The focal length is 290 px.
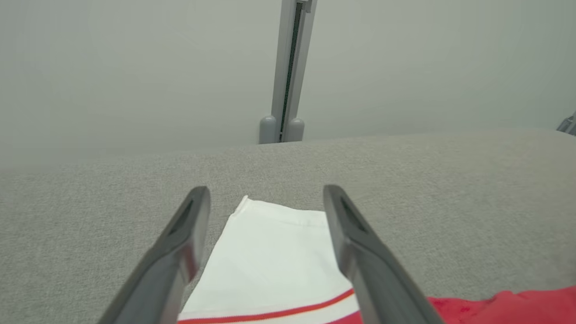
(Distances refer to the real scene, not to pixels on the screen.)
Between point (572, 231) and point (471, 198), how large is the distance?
10.8 centimetres

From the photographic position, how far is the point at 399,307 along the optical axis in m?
0.063

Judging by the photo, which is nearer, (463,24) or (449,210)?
(449,210)

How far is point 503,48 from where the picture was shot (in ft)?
2.417

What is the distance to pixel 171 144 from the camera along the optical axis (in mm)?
665

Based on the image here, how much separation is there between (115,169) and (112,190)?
0.137ft

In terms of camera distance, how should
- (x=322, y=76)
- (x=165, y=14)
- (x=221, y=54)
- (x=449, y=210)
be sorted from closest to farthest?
(x=449, y=210) → (x=165, y=14) → (x=221, y=54) → (x=322, y=76)

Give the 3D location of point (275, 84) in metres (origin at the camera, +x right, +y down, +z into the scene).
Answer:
(-0.027, -0.178, 0.654)

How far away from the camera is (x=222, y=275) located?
21.0 centimetres

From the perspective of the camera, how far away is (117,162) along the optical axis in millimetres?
323

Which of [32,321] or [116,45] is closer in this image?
[32,321]

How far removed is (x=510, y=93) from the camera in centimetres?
84.1

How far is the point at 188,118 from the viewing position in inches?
25.19

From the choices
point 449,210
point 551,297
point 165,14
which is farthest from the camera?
point 165,14

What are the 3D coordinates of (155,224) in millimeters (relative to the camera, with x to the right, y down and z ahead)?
(-118, 56, 247)

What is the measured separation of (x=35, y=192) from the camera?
270 mm

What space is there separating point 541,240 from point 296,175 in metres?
0.257

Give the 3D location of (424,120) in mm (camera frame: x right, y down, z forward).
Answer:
(387, -118, 819)

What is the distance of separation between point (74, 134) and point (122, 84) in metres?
0.161

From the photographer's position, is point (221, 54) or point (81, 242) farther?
point (221, 54)

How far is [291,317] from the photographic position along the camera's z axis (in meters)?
0.188

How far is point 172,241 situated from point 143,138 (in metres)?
0.641

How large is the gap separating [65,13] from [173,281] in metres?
0.598
